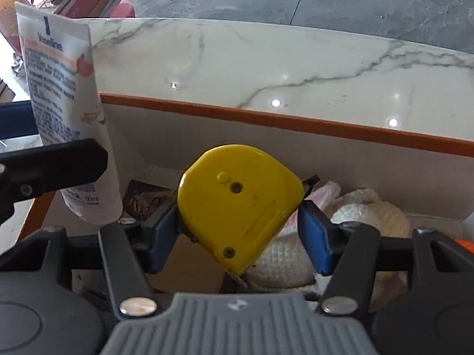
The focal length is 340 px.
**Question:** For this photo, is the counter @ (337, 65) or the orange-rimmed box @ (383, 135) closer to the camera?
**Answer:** the orange-rimmed box

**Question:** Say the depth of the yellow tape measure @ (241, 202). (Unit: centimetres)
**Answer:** 12.9 cm

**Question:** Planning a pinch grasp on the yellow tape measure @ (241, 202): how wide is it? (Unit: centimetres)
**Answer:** 4.3 cm

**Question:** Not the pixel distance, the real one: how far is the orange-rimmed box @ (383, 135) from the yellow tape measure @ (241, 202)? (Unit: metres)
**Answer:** 0.090 m

